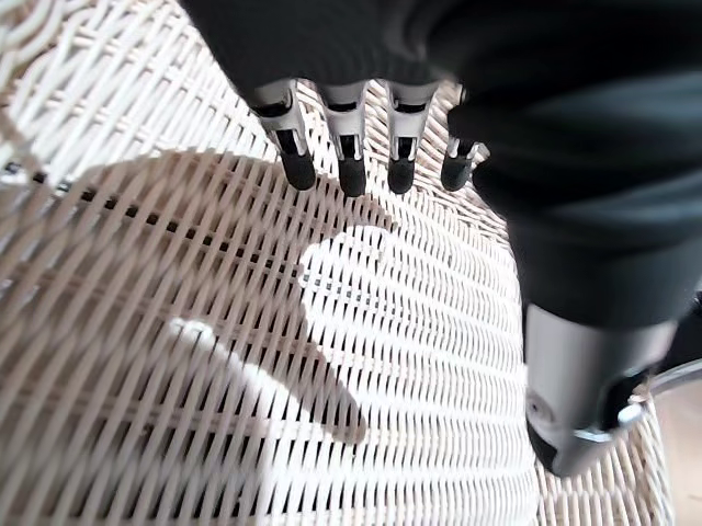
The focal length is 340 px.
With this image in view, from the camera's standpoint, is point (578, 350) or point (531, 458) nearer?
point (578, 350)

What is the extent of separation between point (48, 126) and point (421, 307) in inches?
6.39

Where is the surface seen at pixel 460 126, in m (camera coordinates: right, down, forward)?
(0.018, -0.027, 0.061)

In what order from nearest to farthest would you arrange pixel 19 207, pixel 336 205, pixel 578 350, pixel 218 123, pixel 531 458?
1. pixel 578 350
2. pixel 19 207
3. pixel 218 123
4. pixel 336 205
5. pixel 531 458

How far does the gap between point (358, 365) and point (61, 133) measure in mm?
128

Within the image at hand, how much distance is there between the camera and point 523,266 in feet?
0.212

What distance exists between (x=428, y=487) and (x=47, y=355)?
15.0 centimetres

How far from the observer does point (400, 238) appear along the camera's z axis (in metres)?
0.189

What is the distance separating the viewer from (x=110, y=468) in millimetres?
90

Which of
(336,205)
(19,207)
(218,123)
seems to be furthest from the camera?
(336,205)

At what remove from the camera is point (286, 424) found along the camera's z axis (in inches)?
4.81

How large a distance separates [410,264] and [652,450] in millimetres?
164

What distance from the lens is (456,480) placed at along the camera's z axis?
6.55 inches

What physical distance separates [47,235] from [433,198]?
18.6 cm

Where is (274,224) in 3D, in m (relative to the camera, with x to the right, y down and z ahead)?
(-0.035, -0.024, 0.142)

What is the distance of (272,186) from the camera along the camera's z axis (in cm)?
14.6

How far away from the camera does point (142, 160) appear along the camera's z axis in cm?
11.6

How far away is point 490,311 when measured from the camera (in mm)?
224

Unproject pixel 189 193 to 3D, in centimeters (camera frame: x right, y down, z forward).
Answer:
(-6.1, -3.2, 12.2)

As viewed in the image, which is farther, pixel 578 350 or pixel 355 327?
pixel 355 327

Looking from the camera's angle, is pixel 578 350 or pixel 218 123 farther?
pixel 218 123

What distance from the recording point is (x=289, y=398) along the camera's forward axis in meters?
0.125

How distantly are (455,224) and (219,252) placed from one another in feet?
0.517
